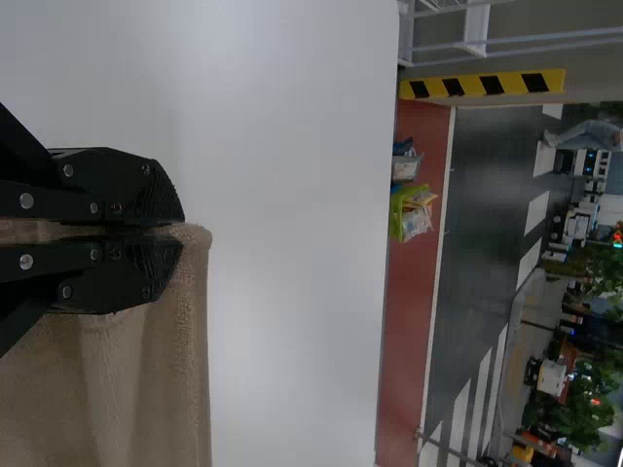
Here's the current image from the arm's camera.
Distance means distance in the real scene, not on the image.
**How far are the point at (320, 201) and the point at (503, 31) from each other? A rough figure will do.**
Around 186 cm, point to point.

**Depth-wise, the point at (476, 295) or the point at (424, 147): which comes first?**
I'd say the point at (424, 147).

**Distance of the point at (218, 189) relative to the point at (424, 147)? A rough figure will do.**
It's about 245 cm.

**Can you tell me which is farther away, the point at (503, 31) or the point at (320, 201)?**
My answer is the point at (503, 31).

